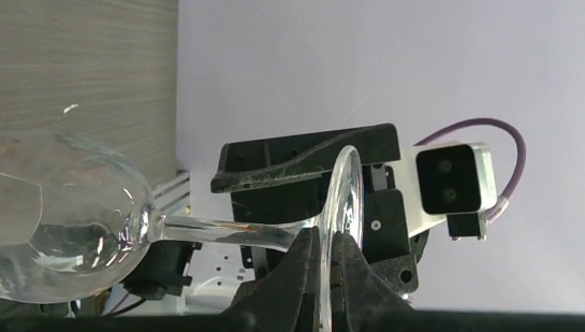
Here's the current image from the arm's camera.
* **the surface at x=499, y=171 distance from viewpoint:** 80.3 cm
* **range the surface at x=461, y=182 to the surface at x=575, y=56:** 62.0 cm
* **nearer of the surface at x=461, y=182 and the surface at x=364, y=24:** The surface at x=461, y=182
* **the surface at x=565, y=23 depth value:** 73.0 cm
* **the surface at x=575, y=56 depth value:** 73.6 cm
